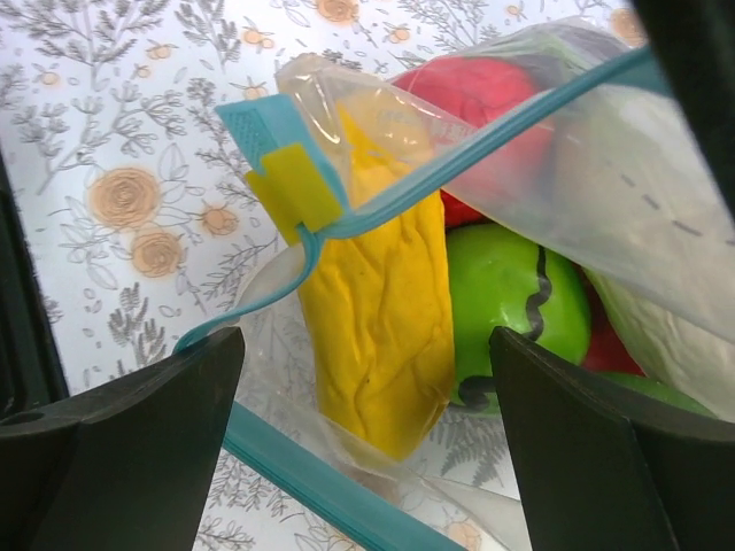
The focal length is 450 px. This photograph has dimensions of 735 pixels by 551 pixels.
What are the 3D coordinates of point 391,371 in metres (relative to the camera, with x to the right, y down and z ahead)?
(0.008, 0.031, 0.154)

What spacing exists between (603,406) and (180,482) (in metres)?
0.091

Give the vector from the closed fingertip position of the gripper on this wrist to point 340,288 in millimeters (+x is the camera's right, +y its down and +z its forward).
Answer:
(-8, -16, 0)

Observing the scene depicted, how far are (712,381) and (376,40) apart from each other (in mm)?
292

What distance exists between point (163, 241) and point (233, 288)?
0.162ft

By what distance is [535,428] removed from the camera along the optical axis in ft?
0.354

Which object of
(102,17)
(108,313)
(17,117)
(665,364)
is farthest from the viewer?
(102,17)

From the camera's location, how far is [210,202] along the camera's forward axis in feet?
0.879

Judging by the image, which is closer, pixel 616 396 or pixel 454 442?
pixel 616 396

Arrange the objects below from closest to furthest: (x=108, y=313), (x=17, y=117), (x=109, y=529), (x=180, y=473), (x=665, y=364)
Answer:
(x=109, y=529) → (x=180, y=473) → (x=665, y=364) → (x=108, y=313) → (x=17, y=117)

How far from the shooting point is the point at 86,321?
0.782 ft

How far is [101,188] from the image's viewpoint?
0.857ft

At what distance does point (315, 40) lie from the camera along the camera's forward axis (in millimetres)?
315

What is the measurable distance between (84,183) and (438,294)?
0.226 meters

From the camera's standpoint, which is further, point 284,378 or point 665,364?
point 284,378

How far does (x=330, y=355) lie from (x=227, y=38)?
25.9cm

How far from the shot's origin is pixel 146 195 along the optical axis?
26.4cm

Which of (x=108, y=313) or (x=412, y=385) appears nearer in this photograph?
(x=412, y=385)

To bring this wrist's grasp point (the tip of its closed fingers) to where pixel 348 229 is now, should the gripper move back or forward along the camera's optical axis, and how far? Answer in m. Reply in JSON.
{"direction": "back", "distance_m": 0.032}

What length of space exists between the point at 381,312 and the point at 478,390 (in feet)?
0.156

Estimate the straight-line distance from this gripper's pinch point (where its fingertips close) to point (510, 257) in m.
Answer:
0.062

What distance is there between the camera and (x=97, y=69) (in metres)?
0.284

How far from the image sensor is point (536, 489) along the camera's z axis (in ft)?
0.353

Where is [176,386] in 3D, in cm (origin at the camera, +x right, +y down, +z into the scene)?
(-4.3, 2.4, 10.0)

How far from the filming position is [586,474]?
83 mm

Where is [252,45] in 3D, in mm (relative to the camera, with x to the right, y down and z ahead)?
(-79, -161, 306)

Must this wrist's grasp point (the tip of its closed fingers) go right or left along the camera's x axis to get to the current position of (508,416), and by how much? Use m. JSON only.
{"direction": "right", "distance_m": 0.042}
